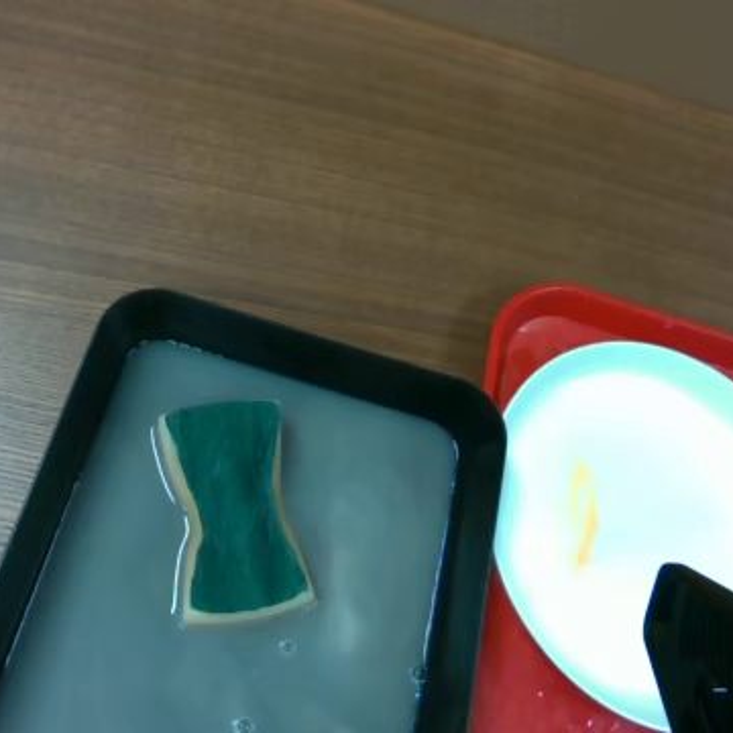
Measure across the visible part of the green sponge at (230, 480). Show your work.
Actual size ≈ 9.1 cm
Opposite edges: (219, 404), (250, 620)
Apparent size = √((250 - 219)² + (620 - 404)²) = 218 px
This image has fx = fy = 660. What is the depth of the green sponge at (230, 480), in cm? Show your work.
Distance from the camera = focal length · actual size / apparent size = 660 · 9.1 / 218 = 27.6 cm
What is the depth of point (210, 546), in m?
0.269
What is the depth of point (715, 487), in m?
0.348
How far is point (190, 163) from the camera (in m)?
0.373
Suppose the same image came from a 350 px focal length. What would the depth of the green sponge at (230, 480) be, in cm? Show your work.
Distance from the camera = focal length · actual size / apparent size = 350 · 9.1 / 218 = 14.6 cm
